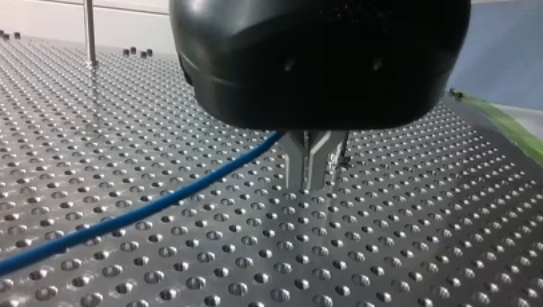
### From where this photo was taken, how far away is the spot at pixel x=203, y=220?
0.240 metres

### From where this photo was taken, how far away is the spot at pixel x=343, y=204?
0.282 metres

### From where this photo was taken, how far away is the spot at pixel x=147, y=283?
0.185 metres

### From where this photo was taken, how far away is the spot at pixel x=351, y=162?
0.352 metres

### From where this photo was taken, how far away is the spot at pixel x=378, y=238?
0.243 metres

